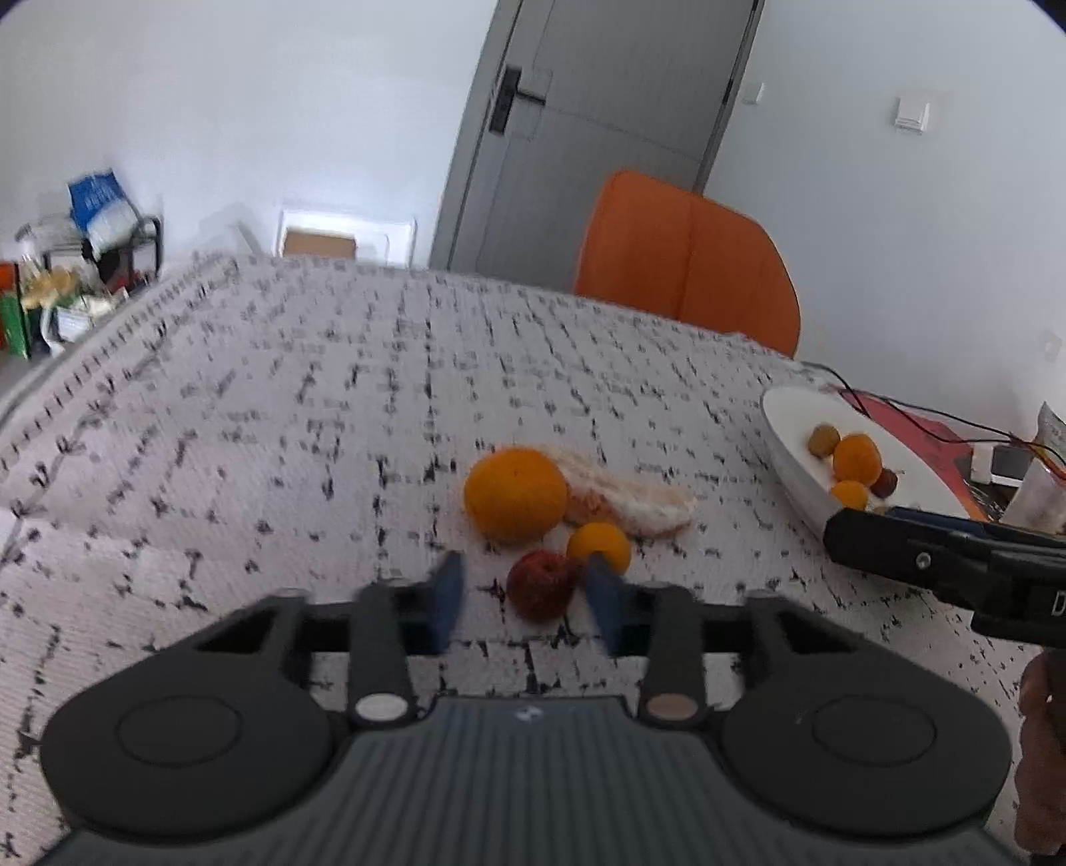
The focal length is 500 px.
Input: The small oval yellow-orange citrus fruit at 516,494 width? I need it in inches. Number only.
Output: 1.5
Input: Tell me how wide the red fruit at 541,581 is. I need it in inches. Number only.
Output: 0.9
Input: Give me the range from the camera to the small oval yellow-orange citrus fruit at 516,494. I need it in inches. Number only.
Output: 7.0
